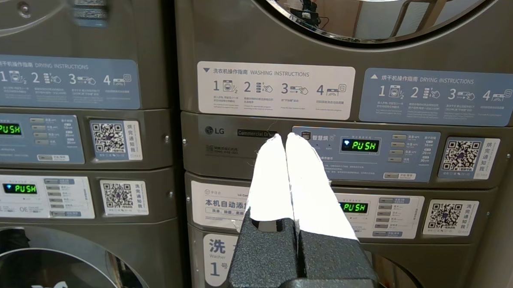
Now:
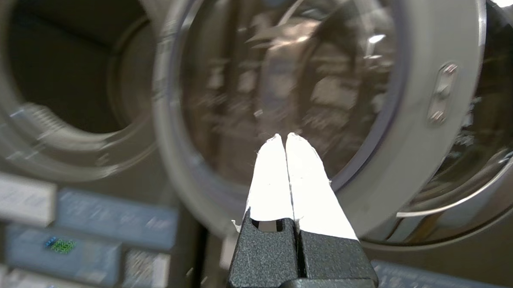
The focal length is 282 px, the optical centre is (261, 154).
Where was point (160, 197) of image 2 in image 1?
[112, 45]
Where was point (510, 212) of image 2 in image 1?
out of view
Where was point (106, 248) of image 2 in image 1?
[62, 122]
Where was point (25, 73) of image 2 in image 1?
out of view
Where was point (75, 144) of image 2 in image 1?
out of view
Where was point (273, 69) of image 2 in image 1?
out of view
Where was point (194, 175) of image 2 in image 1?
out of view
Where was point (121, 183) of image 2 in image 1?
[57, 33]
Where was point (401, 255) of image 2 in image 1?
[400, 56]
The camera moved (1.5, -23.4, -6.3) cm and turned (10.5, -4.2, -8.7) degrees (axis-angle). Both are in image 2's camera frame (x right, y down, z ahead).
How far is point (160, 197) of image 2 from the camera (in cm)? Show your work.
In image 1: (112, 45)
Lens distortion: small
Corrected for the turn = (112, 45) rotated by (-10.5, 4.2, 8.7) degrees = (158, 86)
Shift in y = 86 - 197 = -111 px
Pixels from centre = 86 - 154 = -68 px
Depth = (focal length * move down - pixels from centre * move ahead) / shift = (282 * (-23.4) - (-68) * (-6.3)) / (-111) = (-6598.8 - 428.4) / (-111) = -7027.2 / (-111) = 63.3 cm
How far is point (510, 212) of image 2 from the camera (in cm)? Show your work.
In image 1: out of view, so can't triangulate
Depth ≈ 50.5 cm
